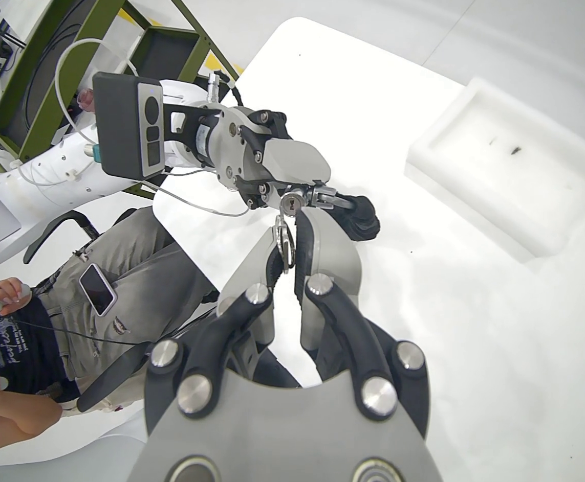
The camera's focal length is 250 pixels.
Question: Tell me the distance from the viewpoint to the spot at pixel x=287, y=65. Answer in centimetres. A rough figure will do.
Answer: Around 52 centimetres.

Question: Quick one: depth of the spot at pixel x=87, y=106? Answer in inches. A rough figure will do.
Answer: Somewhere near 30 inches.

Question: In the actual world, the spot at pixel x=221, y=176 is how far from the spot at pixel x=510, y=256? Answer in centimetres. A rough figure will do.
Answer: 44 centimetres or so.

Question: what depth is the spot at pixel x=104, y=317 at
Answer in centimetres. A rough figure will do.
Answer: Roughly 66 centimetres from the viewpoint.

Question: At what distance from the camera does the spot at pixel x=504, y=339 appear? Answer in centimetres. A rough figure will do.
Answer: About 36 centimetres from the camera.

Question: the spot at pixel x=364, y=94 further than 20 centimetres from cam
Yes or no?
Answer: yes

